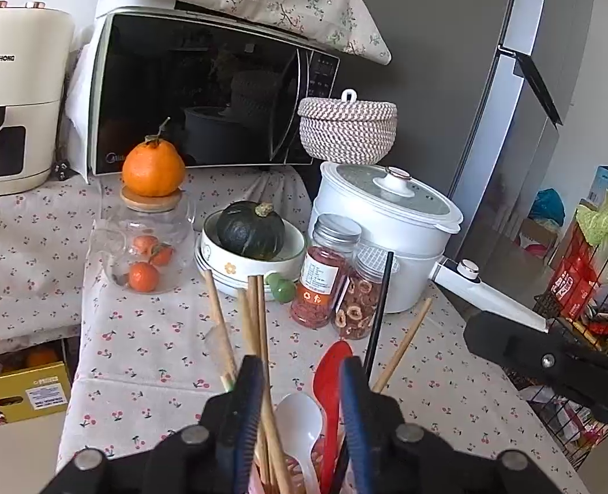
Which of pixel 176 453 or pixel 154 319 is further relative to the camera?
pixel 154 319

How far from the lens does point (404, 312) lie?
0.561 meters

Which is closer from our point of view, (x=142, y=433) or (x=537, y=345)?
(x=537, y=345)

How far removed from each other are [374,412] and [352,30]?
2.226 ft

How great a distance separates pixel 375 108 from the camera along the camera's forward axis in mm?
503

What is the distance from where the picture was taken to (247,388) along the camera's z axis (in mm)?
98

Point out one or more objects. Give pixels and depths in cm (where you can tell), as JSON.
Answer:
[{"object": "red spoon", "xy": [333, 376]}, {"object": "black chopstick", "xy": [376, 318]}, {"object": "white spoon", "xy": [301, 425], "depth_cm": 20.0}, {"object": "green squash", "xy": [253, 237], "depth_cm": 46.8}, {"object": "white pot", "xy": [386, 226], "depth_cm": 45.1}]

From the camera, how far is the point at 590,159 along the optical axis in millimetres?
1989

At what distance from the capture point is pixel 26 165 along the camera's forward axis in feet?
1.325

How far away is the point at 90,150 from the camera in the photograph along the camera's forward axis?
0.426 m

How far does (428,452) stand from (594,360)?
0.066 m

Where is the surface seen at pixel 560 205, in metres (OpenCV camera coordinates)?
(1.918, -0.358, 2.147)

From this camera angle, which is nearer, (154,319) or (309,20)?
(154,319)

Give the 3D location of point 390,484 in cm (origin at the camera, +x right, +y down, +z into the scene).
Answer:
(2.0, 5.3, 6.6)

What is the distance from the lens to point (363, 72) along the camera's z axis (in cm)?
80.1

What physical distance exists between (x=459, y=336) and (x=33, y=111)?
0.757m

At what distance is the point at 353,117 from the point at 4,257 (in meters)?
0.577

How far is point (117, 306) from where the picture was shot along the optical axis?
40.0cm
